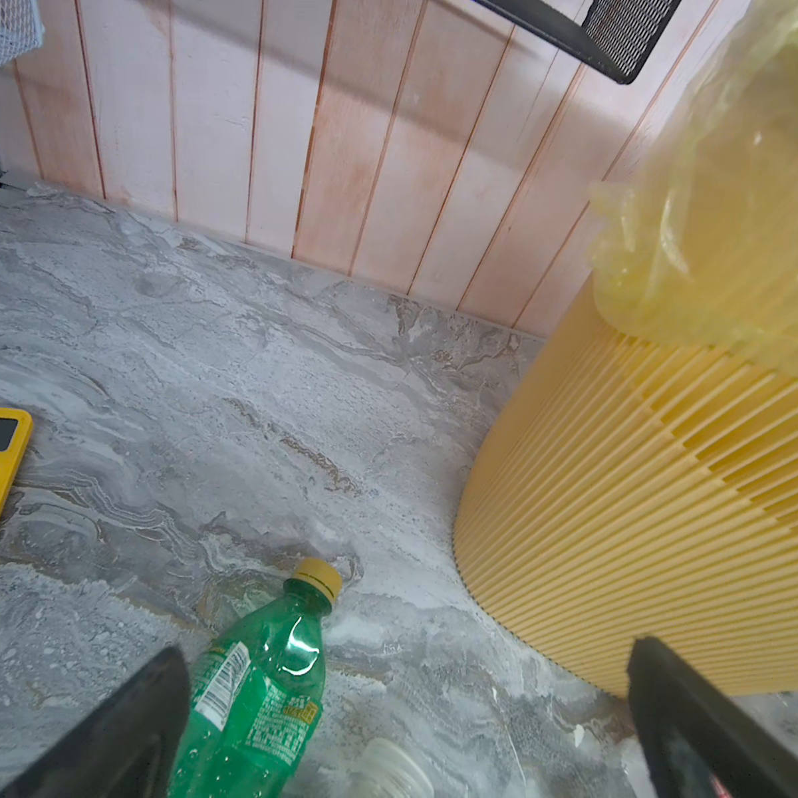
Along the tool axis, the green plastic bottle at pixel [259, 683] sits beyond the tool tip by 8.7 centimetres.
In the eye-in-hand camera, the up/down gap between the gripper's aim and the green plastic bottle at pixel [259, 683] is 13.3 centimetres down.
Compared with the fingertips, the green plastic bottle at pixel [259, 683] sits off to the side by 7.5 centimetres left.
